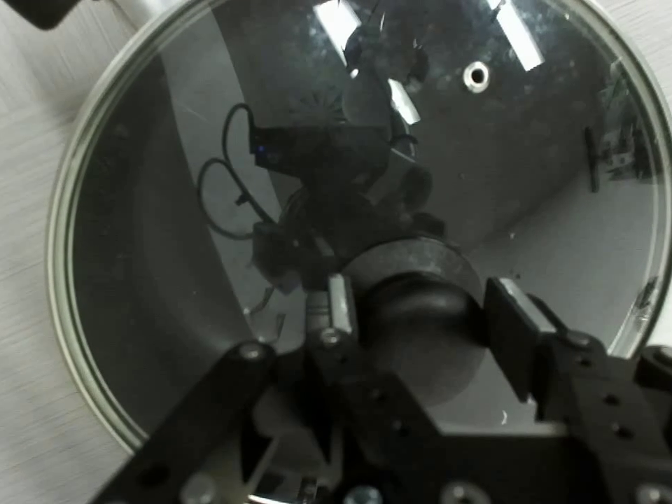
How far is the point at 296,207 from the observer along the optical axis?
0.205m

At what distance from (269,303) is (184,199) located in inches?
2.14

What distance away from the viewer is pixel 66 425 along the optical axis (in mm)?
323

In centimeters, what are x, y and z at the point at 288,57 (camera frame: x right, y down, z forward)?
(-1.8, -7.3, 19.4)

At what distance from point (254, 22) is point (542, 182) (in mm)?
130

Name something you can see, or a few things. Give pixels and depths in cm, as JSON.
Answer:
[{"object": "knob", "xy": [421, 316], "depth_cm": 15.6}]

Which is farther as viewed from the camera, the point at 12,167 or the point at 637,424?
the point at 12,167

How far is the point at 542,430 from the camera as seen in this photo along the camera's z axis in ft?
0.334

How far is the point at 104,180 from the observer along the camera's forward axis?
195mm

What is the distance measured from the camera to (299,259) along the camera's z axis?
0.685 feet

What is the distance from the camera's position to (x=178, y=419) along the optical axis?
9.6cm

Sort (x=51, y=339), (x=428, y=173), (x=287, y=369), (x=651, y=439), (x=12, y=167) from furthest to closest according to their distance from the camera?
(x=51, y=339)
(x=12, y=167)
(x=428, y=173)
(x=287, y=369)
(x=651, y=439)

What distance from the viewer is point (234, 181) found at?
20.2cm

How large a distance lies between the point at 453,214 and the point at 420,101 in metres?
0.047

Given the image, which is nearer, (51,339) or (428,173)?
(428,173)

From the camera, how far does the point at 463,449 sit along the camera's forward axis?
3.43 inches

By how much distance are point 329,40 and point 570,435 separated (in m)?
0.157

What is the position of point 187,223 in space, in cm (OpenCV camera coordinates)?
(-6.0, -1.1, 20.4)
